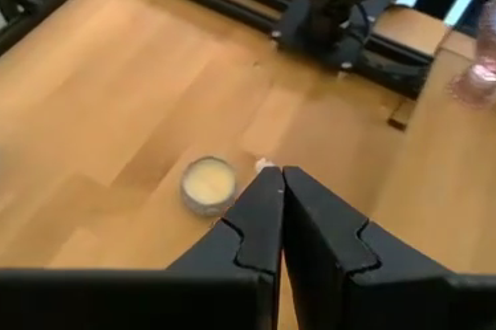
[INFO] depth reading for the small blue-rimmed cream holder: 46.8cm.
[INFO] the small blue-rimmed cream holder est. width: 6.0cm.
